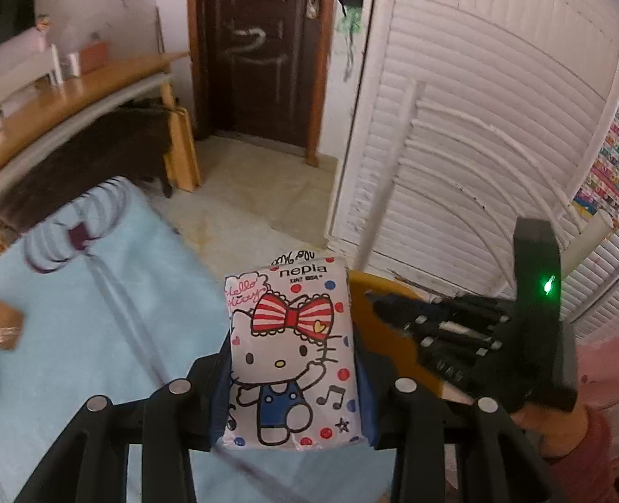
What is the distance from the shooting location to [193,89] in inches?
60.20

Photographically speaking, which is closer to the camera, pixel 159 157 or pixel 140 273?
pixel 140 273

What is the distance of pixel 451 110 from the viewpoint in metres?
0.345

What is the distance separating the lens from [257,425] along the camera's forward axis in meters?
0.083

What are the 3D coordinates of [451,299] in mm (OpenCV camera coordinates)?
(123, 40, 222)

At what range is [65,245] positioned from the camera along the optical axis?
201 millimetres

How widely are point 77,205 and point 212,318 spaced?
8.78 inches

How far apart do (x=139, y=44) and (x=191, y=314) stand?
191.4 centimetres

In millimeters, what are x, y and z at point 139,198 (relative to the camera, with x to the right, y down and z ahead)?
(-175, -57, 254)

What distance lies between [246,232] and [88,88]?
3.109ft

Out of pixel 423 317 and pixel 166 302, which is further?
pixel 423 317

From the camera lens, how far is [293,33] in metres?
1.171

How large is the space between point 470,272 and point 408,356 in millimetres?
800

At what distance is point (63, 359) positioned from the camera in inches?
5.39

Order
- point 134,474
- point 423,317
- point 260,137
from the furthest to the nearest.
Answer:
point 260,137, point 423,317, point 134,474

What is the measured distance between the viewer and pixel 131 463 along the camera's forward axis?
10.6 centimetres

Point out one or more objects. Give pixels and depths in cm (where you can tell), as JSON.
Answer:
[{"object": "blue-clothed table", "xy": [105, 316], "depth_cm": 16.6}, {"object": "wooden desk", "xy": [59, 99]}, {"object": "dark door", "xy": [253, 38], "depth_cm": 125.2}, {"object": "white cartoon-cat tissue pack", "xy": [290, 344], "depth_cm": 9.7}]

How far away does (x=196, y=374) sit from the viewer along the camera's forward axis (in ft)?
0.267
